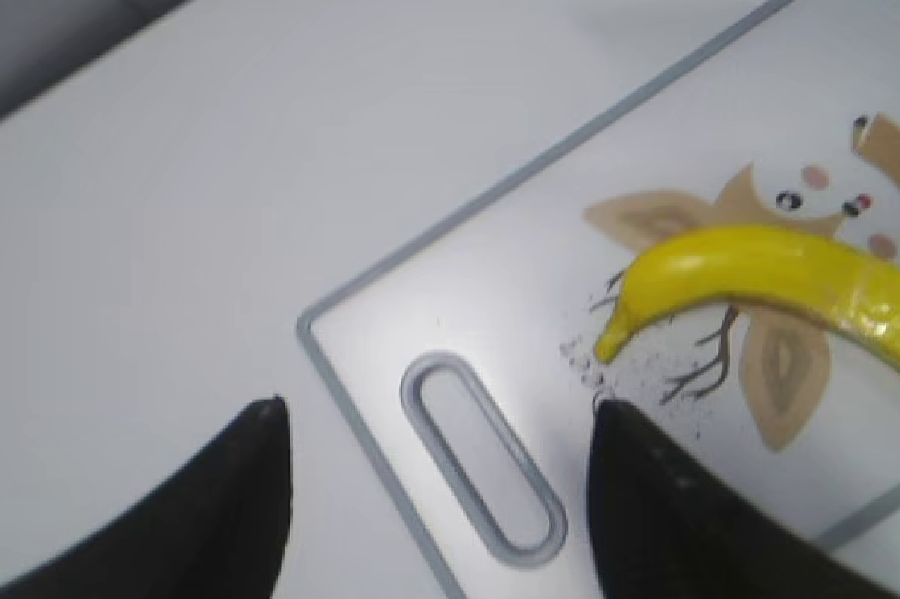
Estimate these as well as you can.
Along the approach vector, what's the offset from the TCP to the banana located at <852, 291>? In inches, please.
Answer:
7.4 in
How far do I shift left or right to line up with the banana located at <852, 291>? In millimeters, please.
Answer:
174 mm right
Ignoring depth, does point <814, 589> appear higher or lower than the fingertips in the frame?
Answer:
lower
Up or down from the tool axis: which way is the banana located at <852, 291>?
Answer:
down
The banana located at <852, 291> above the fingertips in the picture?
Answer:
yes
